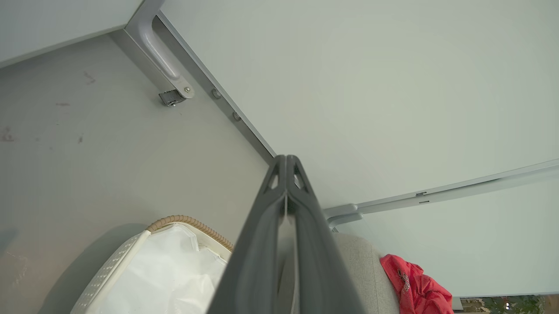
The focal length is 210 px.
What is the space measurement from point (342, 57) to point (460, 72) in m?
0.285

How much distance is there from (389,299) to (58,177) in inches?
29.77

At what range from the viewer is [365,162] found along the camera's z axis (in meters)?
0.740

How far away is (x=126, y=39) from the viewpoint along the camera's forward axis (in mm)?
537

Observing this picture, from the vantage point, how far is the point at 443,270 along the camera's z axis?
1070 mm

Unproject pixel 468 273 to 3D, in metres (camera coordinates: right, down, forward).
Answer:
(0.984, 0.651, 1.043)

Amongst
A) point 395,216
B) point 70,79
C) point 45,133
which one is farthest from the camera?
point 395,216

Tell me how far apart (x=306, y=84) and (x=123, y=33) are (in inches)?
19.83

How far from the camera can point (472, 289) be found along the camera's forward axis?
113.8 centimetres

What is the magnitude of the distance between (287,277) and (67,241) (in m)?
0.542

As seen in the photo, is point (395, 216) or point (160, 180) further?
point (395, 216)

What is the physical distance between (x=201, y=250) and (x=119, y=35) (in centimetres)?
56.5

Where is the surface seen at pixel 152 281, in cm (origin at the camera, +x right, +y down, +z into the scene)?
(-23.3, 24.3, 37.5)

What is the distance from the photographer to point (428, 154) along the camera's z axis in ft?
2.190

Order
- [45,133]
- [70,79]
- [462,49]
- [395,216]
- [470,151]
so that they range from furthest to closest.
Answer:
[395,216] > [470,151] > [462,49] > [70,79] > [45,133]

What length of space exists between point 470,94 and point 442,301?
0.518m

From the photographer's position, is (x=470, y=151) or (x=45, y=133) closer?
(x=45, y=133)

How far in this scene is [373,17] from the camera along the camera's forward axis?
47.0 centimetres

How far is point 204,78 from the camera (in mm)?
734

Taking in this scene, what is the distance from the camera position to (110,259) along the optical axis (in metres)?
0.314

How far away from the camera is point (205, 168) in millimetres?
619

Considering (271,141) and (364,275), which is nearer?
(364,275)

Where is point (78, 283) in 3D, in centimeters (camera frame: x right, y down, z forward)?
(-33.4, 22.4, 32.9)
